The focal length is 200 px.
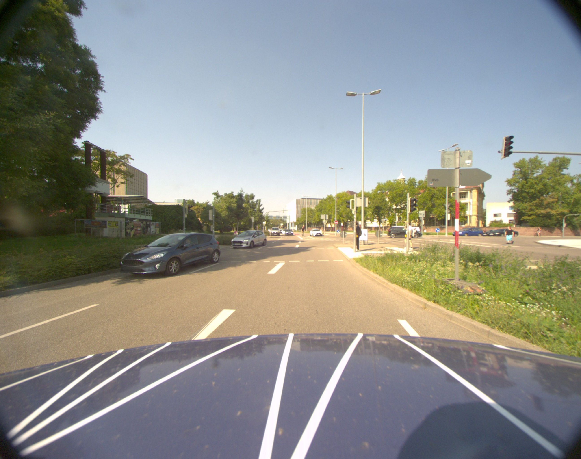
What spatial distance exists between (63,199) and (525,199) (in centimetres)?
9637

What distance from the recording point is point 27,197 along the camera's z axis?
5.85 metres

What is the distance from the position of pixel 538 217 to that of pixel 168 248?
8419 cm

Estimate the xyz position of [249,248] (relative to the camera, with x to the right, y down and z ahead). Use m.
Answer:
(-3.57, 1.42, 17.24)

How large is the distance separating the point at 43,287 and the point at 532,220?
85966 millimetres

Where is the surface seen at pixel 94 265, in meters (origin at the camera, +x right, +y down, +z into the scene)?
(-6.99, 1.18, 7.22)

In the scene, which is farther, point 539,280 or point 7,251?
point 7,251

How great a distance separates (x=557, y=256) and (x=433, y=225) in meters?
73.8

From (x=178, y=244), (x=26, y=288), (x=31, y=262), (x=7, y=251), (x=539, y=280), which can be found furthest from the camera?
(x=7, y=251)

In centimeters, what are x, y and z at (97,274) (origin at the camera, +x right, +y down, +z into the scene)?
(-692, 153, 726)

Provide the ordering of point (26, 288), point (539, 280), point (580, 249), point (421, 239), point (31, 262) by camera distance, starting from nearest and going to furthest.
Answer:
1. point (539, 280)
2. point (26, 288)
3. point (31, 262)
4. point (580, 249)
5. point (421, 239)

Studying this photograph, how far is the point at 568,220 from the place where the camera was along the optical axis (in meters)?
53.8

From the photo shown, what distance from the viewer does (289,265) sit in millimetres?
9165

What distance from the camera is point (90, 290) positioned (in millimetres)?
5983

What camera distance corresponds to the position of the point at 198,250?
8325 mm

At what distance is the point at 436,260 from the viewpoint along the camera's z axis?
6.76 m

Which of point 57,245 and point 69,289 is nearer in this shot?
point 69,289

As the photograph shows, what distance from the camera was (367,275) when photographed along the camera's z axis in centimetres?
643

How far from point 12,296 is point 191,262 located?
4.24 metres

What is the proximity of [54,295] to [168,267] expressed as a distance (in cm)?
268

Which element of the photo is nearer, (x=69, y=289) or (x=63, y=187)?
(x=69, y=289)

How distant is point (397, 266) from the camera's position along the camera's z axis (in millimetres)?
6908

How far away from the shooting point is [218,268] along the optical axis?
8.85 meters
